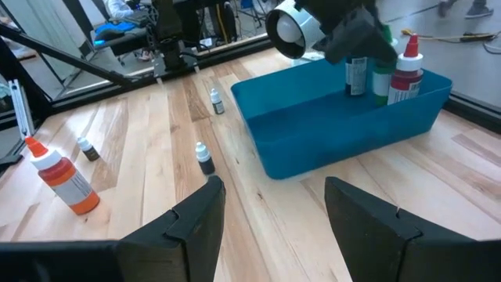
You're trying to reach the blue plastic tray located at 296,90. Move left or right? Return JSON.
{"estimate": "right"}

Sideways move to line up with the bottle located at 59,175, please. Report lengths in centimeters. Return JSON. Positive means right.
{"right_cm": -24.4}

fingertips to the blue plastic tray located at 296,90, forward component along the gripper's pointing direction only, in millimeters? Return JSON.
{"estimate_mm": 359}

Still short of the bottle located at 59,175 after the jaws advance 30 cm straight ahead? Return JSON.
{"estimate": false}

